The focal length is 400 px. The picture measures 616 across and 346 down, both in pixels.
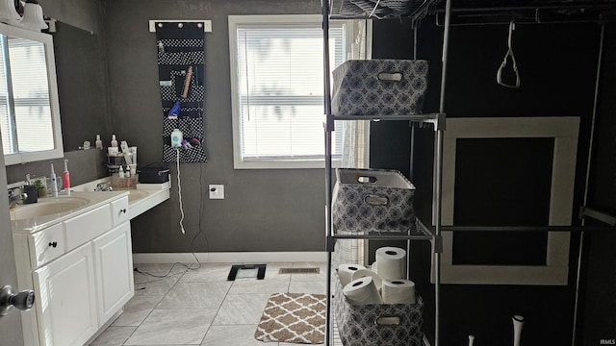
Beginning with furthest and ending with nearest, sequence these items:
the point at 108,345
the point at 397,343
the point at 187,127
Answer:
the point at 187,127, the point at 108,345, the point at 397,343

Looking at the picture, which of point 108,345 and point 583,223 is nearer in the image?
point 583,223

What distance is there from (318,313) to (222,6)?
2734 mm

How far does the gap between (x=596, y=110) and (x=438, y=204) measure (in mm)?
870

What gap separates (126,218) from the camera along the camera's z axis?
2.78 m

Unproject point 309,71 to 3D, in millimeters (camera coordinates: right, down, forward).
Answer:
(13, -939, 3695)

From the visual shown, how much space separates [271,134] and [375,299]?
248 cm

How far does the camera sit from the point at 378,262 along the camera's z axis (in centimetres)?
166

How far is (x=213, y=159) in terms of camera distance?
3.76 m

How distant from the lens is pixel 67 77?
3.08 meters

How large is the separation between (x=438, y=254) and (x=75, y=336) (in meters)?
2.01

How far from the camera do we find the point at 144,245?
12.6 ft

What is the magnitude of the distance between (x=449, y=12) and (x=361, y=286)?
100cm

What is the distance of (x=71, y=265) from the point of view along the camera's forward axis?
217 cm

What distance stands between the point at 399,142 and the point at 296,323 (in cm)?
158

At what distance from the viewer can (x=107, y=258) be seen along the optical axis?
2.53m

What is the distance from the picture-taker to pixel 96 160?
3.45m

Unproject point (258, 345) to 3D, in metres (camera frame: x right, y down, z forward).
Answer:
(-0.31, 1.08, 2.51)

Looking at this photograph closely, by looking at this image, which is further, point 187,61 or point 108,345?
point 187,61

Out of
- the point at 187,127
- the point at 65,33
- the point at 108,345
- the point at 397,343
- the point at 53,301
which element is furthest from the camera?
the point at 187,127

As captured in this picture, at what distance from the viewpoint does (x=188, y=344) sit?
2516 mm

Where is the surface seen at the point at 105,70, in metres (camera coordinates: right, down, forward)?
(-1.84, -0.93, 3.64)
